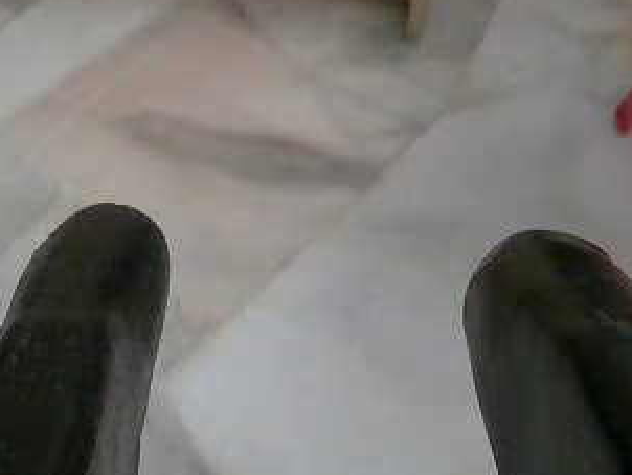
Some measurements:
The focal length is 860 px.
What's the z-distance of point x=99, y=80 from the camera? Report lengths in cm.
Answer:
About 84.0cm
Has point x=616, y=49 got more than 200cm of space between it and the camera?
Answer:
No
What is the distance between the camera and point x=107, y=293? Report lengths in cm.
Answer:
About 8.2cm
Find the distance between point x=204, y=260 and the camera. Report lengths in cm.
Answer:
About 72.1cm
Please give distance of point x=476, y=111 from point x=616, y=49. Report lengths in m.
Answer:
About 0.171m
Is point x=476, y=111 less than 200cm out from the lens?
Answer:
Yes
